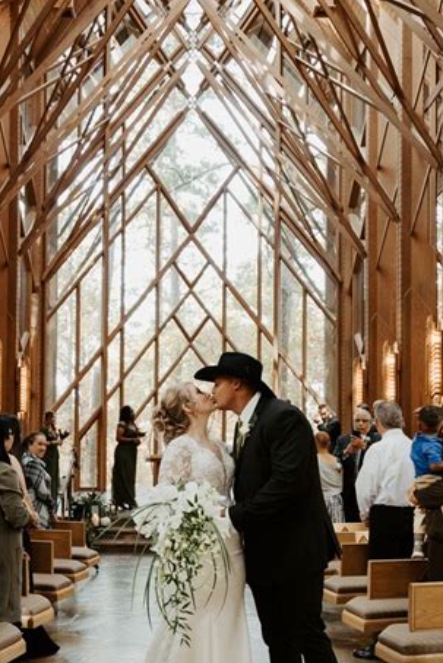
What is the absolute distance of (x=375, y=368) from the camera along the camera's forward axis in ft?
53.7

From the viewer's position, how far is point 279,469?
15.4 ft

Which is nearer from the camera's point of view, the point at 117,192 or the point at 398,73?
the point at 398,73

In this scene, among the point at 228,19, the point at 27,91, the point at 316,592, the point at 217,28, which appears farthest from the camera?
the point at 228,19

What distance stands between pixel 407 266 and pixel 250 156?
26.8 feet

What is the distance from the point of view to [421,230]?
13.7m

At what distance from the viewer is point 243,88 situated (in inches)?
790

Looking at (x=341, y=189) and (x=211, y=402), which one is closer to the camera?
(x=211, y=402)

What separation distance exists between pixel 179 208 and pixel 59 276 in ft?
8.09

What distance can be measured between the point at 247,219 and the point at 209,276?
123 cm

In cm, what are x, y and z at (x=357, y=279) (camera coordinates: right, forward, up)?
(223, 1959, 85)

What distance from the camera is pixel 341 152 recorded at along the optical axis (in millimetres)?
15409

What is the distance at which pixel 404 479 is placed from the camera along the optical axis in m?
7.13

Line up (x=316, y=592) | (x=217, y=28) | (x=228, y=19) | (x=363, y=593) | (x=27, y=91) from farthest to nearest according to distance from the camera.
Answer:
1. (x=228, y=19)
2. (x=217, y=28)
3. (x=27, y=91)
4. (x=363, y=593)
5. (x=316, y=592)

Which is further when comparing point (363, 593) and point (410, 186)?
point (410, 186)

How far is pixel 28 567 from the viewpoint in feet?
23.0

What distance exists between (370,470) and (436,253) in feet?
21.8

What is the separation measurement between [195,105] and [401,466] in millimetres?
15328

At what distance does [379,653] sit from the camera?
18.0 ft

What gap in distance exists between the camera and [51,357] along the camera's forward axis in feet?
68.1

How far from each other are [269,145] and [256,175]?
0.85m

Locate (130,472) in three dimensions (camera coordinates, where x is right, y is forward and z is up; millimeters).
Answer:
(-1168, 15431, -1818)

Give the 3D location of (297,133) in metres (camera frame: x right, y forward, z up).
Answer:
(1.15, 18.12, 3.01)
